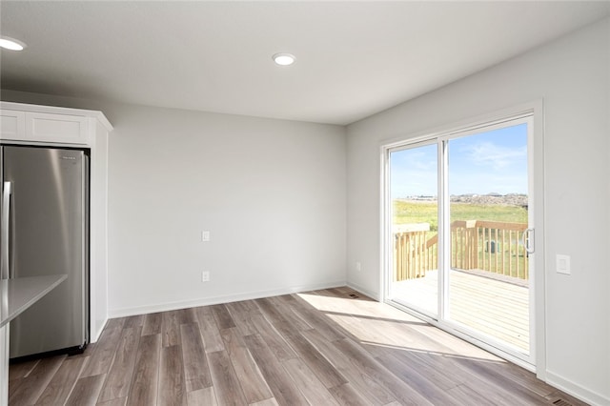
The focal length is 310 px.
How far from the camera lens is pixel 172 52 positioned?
2.37m

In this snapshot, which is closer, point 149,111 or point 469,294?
point 469,294

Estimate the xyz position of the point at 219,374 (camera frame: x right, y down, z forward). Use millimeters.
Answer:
(-671, 1346, 2439)

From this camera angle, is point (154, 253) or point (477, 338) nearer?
point (477, 338)

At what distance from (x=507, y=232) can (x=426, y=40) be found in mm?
1731

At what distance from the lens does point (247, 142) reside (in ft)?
13.9

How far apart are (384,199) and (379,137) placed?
813 millimetres

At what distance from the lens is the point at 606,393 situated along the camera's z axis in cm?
196

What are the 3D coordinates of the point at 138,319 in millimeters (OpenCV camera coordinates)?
(-1891, 1327, 3523)

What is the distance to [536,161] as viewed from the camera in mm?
2324

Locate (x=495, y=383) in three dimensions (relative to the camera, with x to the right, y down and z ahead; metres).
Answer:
(1.39, 1.32, 2.27)

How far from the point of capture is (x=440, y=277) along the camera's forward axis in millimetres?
3236

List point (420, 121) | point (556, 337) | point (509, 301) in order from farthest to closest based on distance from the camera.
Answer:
point (420, 121) > point (509, 301) > point (556, 337)

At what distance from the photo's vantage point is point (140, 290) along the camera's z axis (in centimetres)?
370

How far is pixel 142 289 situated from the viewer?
3707 mm

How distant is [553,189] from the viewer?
2.23m

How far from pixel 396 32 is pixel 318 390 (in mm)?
2548

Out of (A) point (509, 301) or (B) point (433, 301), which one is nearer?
(A) point (509, 301)

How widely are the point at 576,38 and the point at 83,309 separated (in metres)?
4.43

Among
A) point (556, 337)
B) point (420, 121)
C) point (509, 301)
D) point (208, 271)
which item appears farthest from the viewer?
point (208, 271)

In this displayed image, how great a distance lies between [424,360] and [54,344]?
126 inches

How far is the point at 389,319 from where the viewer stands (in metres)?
3.49

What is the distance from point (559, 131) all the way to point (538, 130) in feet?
0.46
